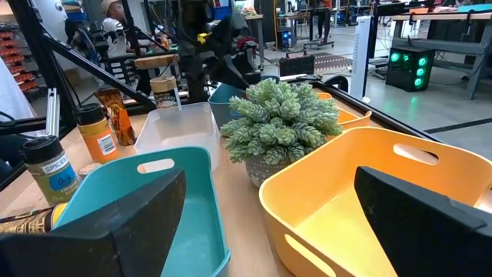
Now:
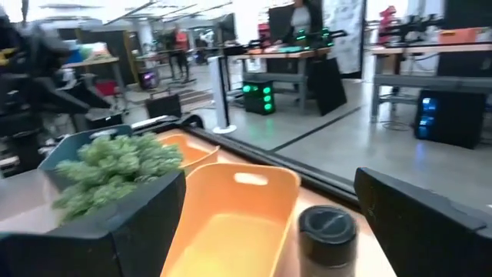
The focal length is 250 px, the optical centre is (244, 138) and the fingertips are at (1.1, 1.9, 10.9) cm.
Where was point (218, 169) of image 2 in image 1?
[375, 135]
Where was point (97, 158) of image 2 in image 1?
[263, 98]
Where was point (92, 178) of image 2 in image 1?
[258, 115]
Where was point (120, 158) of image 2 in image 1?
[284, 102]
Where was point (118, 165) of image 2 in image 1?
[281, 108]
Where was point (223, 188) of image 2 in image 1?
[377, 156]
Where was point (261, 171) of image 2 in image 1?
[433, 148]
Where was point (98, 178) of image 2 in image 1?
[262, 116]
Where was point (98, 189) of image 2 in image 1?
[262, 126]
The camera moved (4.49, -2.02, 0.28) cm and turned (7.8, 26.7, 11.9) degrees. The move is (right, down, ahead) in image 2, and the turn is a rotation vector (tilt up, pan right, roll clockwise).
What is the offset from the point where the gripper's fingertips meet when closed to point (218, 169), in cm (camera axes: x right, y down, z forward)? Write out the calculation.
Same point in image 1: (375, 135)
Lens distortion: small
Corrected for the turn = (375, 135) rotated by (-7.8, -26.7, -11.9) degrees = (249, 155)
Disparity in x = 249 − 218 = 31 px
Pixels from centre = 249 − 244 = 5 px
Depth = (focal length × move right − pixels from centre × move ahead) / disparity = (250 × 4.49 − 5 × 0.28) / 31 = (1122.5 − 1.4) / 31 = 1121.1 / 31 = 36.2 cm
Right of the camera = (x − centre x) × depth / focal length = (218 − 244) × 36.2 / 250 = -3.8 cm
Down from the camera = (y − centre y) × depth / focal length = (169 − 138) × 36.2 / 250 = 4.5 cm
Offset = (right, down, depth) − fingertips = (-3.8, 4.5, 36.2) − (1.1, 1.9, 10.9) = (-4.9, 2.6, 25.3) cm
Is that point where the fingertips would close? no
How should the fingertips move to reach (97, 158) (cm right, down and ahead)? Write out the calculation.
Same point in image 1: (263, 98)
Lens distortion: small
Corrected for the turn = (263, 98) rotated by (-7.8, -26.7, -11.9) degrees = (136, 140)
Disparity in x = 136 − 97 = 39 px
Pixels from centre = 136 − 244 = -108 px
Depth = (focal length × move right − pixels from centre × move ahead) / disparity = (250 × 4.49 − (-108) × 0.28) / 39 = (1122.5 − (-30.24)) / 39 = 1152.74 / 39 = 29.6 cm
Right of the camera ≈ -17.7 cm
Down from the camera ≈ 2.4 cm
Offset = (right, down, depth) − fingertips = (-17.7, 2.4, 29.6) − (1.1, 1.9, 10.9) = (-18.8, 0.5, 18.7) cm
Is that point where the fingertips would close? no
